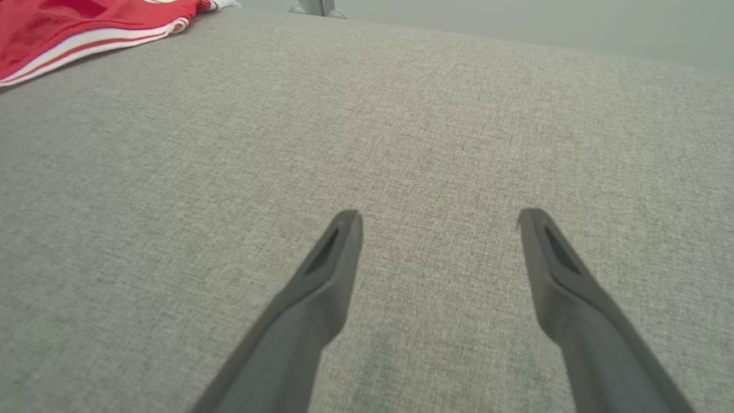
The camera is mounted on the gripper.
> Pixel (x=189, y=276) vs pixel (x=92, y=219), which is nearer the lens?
pixel (x=189, y=276)
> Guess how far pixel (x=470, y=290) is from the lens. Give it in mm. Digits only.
143
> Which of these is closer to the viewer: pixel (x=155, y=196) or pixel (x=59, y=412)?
pixel (x=59, y=412)
